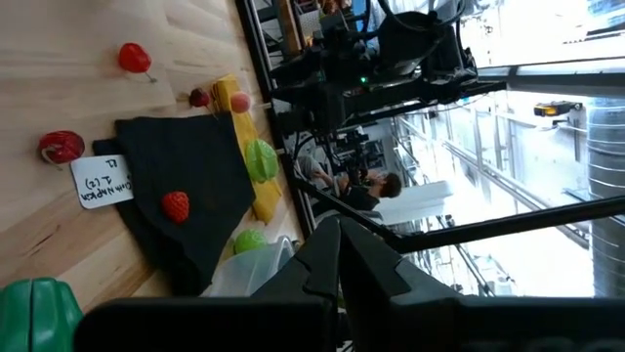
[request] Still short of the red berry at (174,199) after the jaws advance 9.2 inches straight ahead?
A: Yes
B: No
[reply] B
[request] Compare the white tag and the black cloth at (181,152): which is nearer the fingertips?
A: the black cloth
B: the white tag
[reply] B
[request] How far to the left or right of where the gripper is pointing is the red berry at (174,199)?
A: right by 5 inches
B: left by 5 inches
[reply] B
